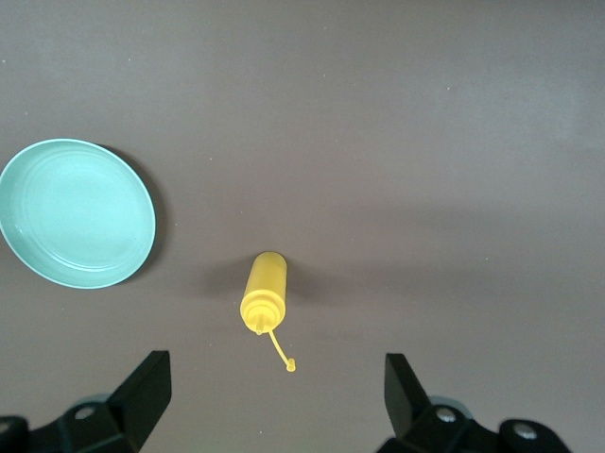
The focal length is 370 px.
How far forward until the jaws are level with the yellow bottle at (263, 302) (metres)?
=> 0.208
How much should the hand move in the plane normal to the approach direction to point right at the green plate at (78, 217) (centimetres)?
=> 28.8 to the left, 3.6 up
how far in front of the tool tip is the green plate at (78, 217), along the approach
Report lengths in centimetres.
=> 33.2
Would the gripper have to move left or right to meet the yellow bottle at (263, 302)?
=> left
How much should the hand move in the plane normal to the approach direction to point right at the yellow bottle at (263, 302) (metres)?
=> 0.030 to the left, 0.041 down
